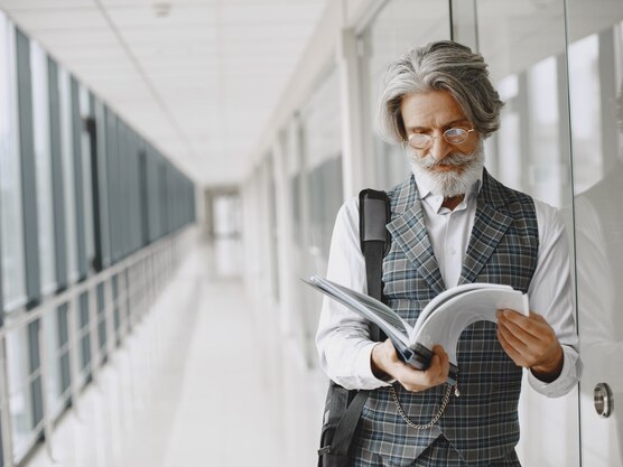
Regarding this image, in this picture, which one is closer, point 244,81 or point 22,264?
point 22,264

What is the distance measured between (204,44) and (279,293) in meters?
4.07

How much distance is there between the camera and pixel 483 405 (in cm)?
122

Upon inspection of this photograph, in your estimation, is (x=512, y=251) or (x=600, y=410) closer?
(x=512, y=251)

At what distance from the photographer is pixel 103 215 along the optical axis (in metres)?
7.38

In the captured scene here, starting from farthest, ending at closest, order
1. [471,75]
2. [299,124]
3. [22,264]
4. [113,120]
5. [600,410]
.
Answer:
[113,120], [299,124], [22,264], [600,410], [471,75]

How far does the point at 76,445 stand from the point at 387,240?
3.23 m

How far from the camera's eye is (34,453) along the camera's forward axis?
13.1 feet

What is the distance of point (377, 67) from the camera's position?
10.2 ft

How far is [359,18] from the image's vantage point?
3292 millimetres

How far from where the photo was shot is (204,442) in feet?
13.0

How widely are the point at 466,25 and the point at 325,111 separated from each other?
263 centimetres

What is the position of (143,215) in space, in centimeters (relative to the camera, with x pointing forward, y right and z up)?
(1146, -235, 25)

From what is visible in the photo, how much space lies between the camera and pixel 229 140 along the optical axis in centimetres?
1133

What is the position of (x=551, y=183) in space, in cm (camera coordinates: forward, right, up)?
(161, 48, 10)

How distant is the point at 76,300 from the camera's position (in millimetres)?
5941

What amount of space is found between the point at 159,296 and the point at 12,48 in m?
6.14

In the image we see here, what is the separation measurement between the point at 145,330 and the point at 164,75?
2700mm

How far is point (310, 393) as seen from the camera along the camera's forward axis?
5.00 meters

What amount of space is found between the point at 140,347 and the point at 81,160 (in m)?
1.60

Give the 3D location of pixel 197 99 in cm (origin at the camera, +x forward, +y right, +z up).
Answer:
(719, -100, 119)

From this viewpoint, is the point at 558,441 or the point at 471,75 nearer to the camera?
the point at 471,75

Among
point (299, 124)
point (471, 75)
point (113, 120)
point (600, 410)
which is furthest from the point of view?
point (113, 120)
